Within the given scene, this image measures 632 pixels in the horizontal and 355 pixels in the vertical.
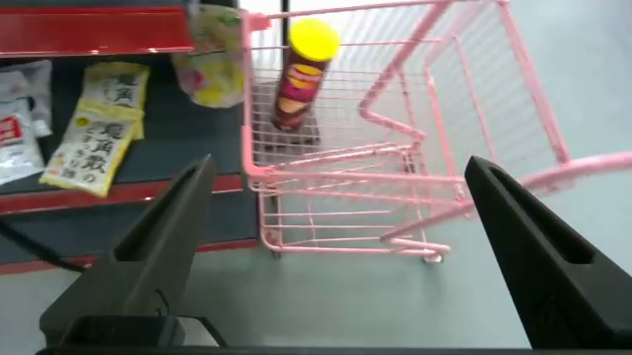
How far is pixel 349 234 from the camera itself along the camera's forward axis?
113.3 centimetres

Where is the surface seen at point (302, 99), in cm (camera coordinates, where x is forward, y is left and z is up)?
(50.3, 2.2, 11.9)

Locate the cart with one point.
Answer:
(395, 73)

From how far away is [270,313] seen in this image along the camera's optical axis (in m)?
1.053

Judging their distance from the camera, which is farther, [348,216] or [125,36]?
[348,216]

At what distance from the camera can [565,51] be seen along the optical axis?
1.635 m

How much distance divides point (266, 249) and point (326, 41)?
0.815 m

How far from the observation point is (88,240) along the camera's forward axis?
0.941m

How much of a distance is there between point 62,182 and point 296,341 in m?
0.777

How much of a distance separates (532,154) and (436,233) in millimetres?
604

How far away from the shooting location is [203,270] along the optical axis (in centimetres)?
106.8

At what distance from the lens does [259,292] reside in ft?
3.499

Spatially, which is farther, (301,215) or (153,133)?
(301,215)

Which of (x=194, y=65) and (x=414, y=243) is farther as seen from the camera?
(x=414, y=243)

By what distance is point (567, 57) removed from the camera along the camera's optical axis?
1.623 metres

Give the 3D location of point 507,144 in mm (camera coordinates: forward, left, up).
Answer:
(1388, -803, 139)

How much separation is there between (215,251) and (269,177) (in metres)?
0.736

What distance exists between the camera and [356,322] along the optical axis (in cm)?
107.1

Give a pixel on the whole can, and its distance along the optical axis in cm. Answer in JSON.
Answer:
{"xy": [299, 83], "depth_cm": 46.9}
